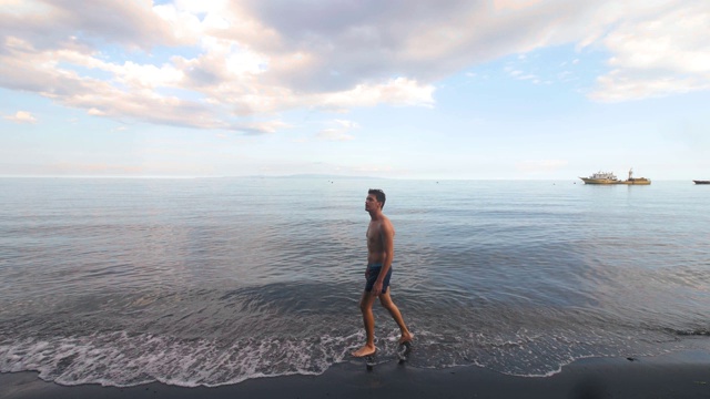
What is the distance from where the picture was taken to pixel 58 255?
13641mm

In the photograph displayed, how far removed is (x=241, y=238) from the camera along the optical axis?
1800cm

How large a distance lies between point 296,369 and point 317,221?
21.4 metres

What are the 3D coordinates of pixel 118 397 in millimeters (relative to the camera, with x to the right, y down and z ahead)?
(-3368, 2816, 4629)

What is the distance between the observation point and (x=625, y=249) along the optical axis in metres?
15.0

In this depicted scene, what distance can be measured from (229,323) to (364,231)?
1478 cm

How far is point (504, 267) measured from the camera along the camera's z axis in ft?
38.9

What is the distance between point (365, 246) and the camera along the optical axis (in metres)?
16.0

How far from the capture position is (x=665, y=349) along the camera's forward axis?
585cm

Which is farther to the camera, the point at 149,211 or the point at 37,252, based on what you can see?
the point at 149,211

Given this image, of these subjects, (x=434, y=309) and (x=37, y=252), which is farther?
(x=37, y=252)

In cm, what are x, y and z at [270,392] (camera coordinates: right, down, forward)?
(-122, 279, 468)

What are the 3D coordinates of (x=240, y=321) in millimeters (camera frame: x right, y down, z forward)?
(-2548, 2720, 7223)

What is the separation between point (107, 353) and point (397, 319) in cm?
525

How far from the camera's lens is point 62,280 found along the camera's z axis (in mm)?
10148

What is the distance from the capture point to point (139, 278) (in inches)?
411

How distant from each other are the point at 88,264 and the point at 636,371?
52.9 ft

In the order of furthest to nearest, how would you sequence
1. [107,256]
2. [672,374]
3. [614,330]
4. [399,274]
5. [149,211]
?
[149,211] → [107,256] → [399,274] → [614,330] → [672,374]

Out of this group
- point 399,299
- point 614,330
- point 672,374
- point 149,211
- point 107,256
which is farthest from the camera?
point 149,211

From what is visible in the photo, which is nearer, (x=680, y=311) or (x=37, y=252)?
(x=680, y=311)

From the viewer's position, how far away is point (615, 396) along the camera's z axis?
4531 millimetres

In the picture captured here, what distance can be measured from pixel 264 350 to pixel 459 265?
8.45 meters

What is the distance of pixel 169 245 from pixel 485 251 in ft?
49.8
